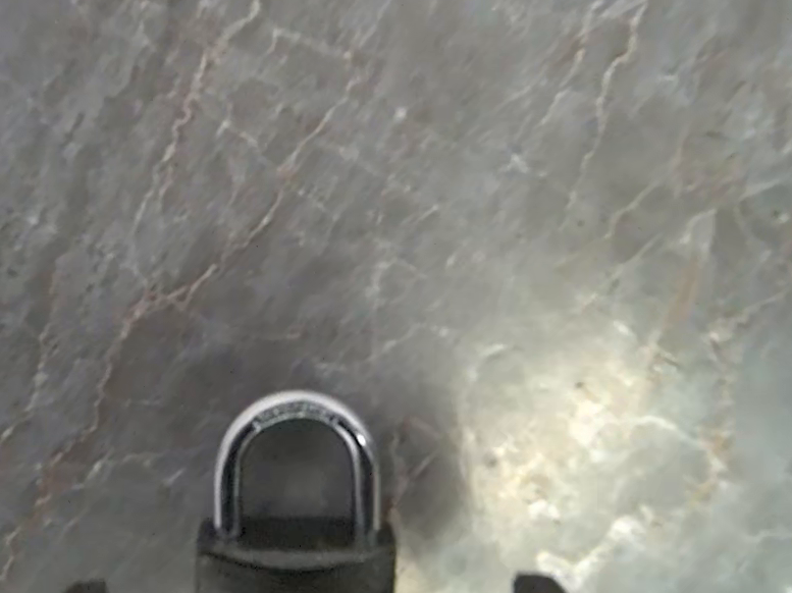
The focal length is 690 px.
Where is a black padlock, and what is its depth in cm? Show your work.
Position in the image: (298, 577)
Edges: (197, 559), (395, 565)
Span in the image = sqrt((395 - 197)^2 + (565 - 559)^2) = 198 px
Real span ≈ 3.1 cm
Distance = focal length * real span / span in the image = 690 * 3.1 / 198 = 10.8 cm
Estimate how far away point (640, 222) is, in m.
0.111
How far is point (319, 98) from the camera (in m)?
0.109
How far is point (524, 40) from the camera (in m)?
0.108
